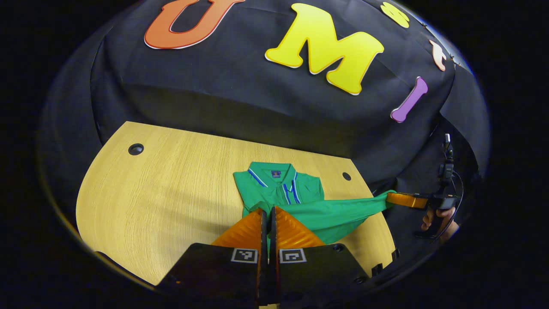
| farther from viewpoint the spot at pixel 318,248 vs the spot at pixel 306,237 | the spot at pixel 306,237 |
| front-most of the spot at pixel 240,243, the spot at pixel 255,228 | the spot at pixel 240,243 |
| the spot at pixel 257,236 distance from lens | 9.4 cm |
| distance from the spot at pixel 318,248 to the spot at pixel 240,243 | 5.8 cm |
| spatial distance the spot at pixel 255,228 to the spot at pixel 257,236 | 1.3 cm |
